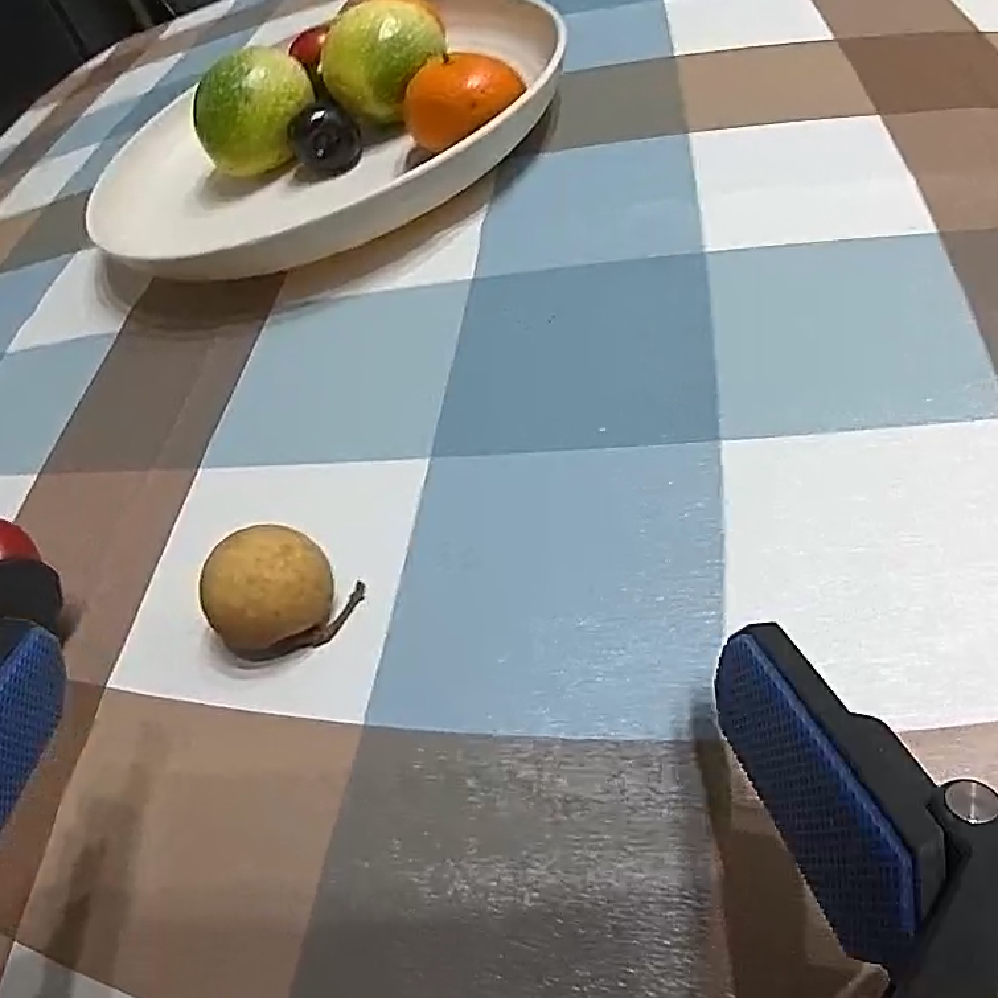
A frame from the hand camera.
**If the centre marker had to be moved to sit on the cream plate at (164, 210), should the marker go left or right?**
left

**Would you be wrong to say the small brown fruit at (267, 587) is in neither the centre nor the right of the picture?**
no

